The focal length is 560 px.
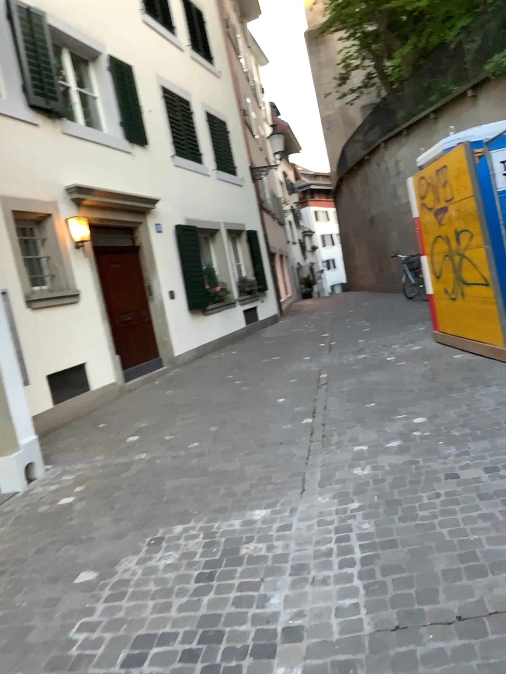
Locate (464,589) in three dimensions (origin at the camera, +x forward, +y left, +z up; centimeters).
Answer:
(213, -80, -99)

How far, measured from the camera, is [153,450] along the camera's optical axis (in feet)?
15.8

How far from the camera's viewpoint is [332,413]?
4.99 meters

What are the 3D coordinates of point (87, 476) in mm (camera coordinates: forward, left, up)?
(4402, 1286, -1147)

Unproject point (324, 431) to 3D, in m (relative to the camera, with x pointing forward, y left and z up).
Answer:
(4.52, -0.58, -0.82)

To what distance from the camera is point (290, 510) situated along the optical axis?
317 centimetres

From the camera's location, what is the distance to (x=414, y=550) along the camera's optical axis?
2477 millimetres

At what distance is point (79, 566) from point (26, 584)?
263 millimetres

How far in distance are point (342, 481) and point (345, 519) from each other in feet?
1.64

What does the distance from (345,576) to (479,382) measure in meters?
3.03

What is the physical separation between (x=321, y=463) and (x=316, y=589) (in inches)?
58.3

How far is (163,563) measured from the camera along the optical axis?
9.31 feet

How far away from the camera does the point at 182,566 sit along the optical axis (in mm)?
2779

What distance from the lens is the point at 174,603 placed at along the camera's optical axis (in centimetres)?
247

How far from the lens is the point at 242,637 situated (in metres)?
2.16

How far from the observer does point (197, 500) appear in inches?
141
